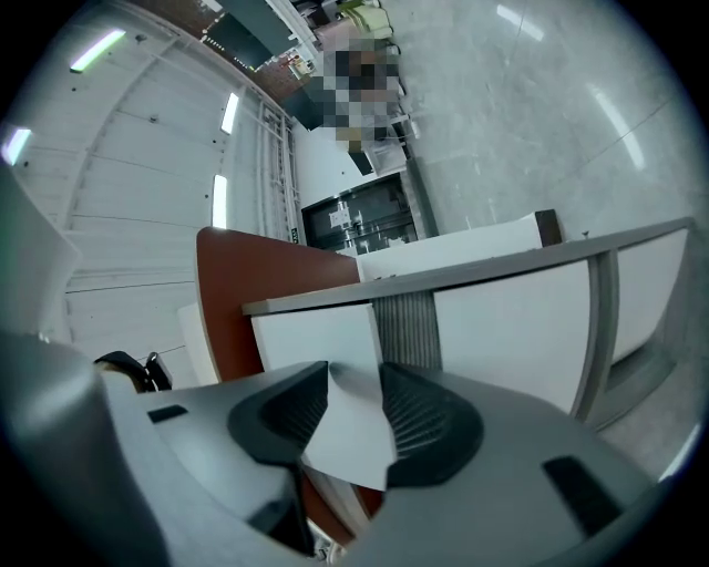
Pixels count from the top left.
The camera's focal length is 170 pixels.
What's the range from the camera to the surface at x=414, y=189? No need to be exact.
The surface at x=414, y=189 sits about 9 feet away.

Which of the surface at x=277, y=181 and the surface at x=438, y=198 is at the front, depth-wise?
Going with the surface at x=438, y=198.

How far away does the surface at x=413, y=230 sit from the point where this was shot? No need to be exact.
Around 10 feet.

